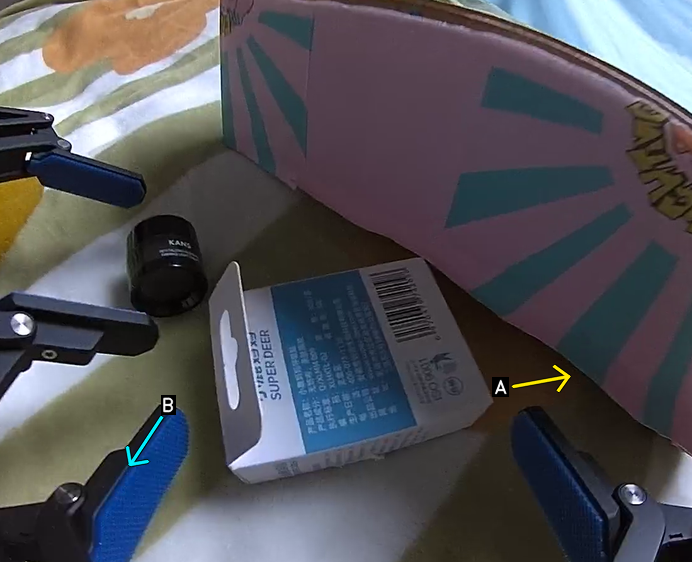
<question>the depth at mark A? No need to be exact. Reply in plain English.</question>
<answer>The distance between the lens and mark A is 14 cm.</answer>
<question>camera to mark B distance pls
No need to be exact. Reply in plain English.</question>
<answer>The distance between the lens and mark B is 8 cm.</answer>
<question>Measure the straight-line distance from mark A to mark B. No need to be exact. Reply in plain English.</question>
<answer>The direct distance between mark A and mark B works out to 16 cm.</answer>
